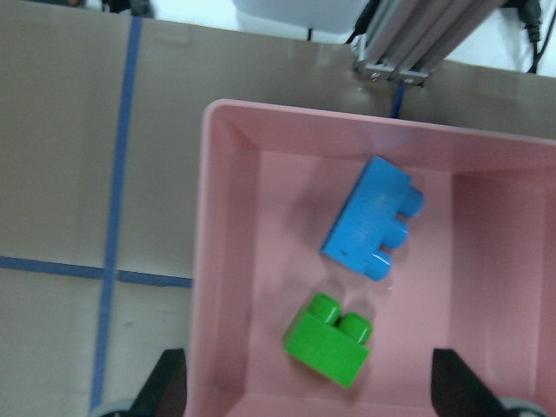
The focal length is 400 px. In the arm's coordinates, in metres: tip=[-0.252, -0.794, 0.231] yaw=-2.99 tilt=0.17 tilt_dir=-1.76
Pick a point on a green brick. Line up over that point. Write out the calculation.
Green brick: pixel (323, 340)
Where the gripper would land: (280, 282)
Error right in the image: about 0.035 m
Error up in the image: about -0.048 m
Image right, in the arm's axes = (cos(yaw), sin(yaw)) = (cos(-2.99), sin(-2.99)) = (-0.989, -0.151)
Image up, in the arm's axes = (-sin(yaw), cos(yaw)) = (0.151, -0.989)
Move = error right * image right + error up * image up = 0.035 * (-0.989, -0.151) + (-0.048) * (0.151, -0.989) = (-0.042, 0.042) m
New position = tip + move = (-0.252, -0.794) + (-0.042, 0.042) = (-0.294, -0.752) m
Distance to move = sqrt((-0.042)^2 + 0.042^2) = 0.059 m
Lined up before the move (within 0.02 m)? 0.059 >= 0.02, so no
